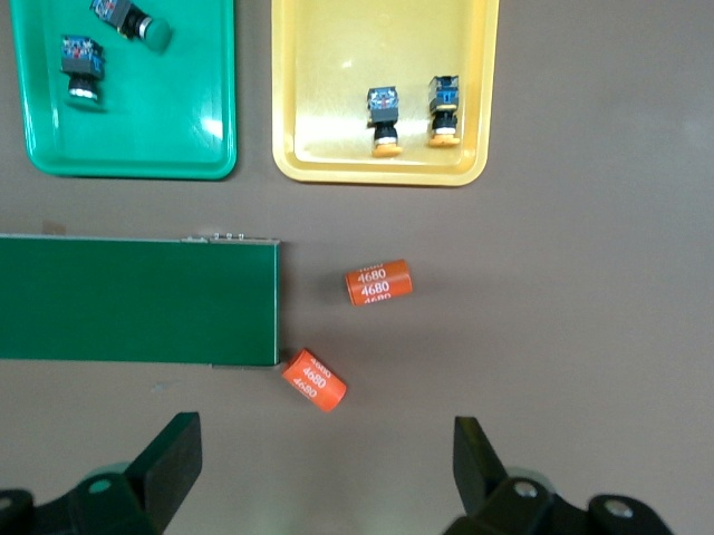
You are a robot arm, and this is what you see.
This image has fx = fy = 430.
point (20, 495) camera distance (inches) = 4.0
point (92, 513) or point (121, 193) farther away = point (121, 193)
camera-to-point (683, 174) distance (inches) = 22.5
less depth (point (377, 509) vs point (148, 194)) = point (148, 194)
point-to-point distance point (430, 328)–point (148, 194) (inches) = 16.3
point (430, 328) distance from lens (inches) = 23.7
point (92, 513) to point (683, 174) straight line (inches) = 27.9
